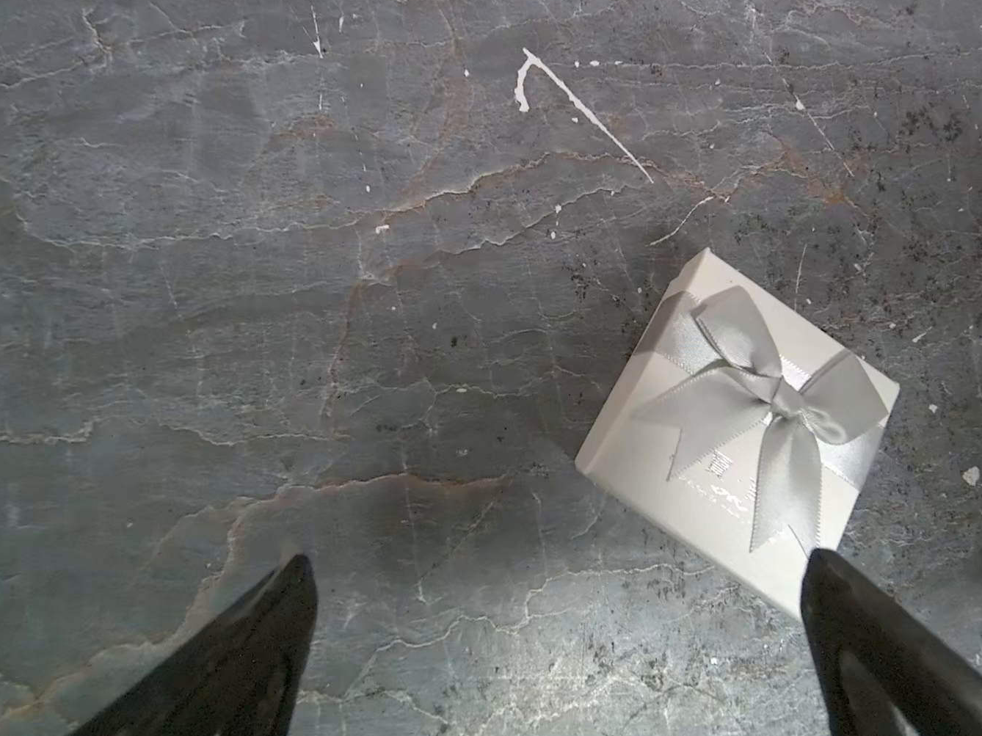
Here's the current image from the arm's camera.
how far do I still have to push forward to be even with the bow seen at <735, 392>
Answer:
2.2in forward.
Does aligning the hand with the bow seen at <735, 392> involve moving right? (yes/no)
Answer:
Yes.
